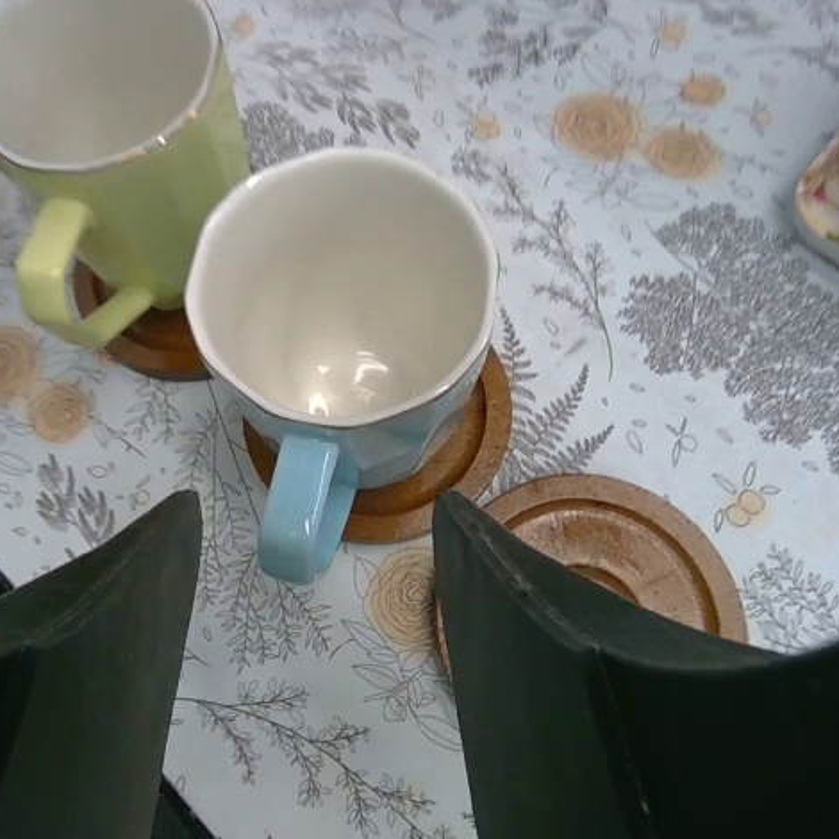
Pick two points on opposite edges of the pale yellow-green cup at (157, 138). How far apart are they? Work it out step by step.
Physical span ≈ 7.4 cm
Edge pixels: (16, 183), (237, 113)
Apparent span = √((237 − 16)² + (183 − 113)²) = 232 px
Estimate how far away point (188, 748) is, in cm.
26.2
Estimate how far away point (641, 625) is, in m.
0.078
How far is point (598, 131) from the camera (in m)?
0.333
